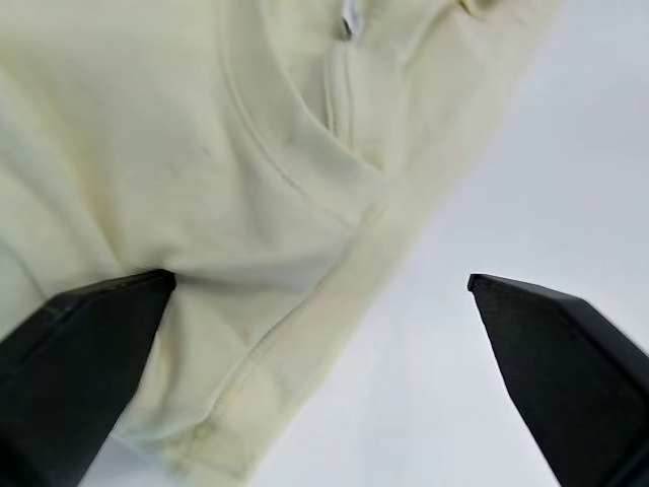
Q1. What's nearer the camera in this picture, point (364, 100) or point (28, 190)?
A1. point (28, 190)

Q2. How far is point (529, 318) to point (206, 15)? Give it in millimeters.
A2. 126

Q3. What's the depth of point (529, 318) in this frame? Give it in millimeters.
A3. 71

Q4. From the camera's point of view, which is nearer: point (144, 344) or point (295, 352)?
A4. point (144, 344)

